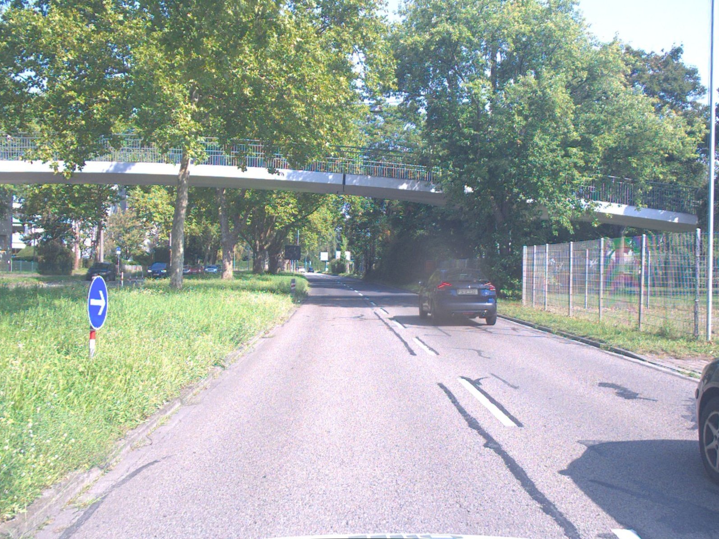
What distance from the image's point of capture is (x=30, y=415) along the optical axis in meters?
5.63

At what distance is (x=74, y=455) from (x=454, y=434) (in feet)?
10.9

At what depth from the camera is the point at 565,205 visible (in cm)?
2708

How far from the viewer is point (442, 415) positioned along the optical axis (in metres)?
7.71

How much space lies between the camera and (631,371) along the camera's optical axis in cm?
1114

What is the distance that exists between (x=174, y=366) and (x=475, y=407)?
3.70 metres

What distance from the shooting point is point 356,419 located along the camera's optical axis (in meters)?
7.54

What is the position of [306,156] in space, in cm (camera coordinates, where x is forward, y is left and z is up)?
(2859, 207, 426)

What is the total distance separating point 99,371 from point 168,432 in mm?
1394

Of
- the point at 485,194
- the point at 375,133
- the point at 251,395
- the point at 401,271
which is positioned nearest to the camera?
the point at 251,395

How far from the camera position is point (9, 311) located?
14.7 metres

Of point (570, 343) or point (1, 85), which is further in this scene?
point (1, 85)

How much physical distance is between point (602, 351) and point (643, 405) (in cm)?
546

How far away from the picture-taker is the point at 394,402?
8491mm

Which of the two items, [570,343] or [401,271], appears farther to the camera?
[401,271]

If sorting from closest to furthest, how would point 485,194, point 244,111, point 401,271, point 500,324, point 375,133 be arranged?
point 500,324 < point 244,111 < point 485,194 < point 401,271 < point 375,133

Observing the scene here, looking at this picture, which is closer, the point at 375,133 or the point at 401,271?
the point at 401,271

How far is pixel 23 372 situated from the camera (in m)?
6.51

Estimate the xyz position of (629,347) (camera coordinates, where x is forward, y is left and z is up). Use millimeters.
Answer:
(13649, -5092, -1403)

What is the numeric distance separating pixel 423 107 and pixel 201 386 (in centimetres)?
2254

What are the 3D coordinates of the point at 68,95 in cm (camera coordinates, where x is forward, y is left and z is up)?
(2025, 810, 461)

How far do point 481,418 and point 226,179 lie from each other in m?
28.1

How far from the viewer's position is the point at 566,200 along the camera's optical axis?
26.1m
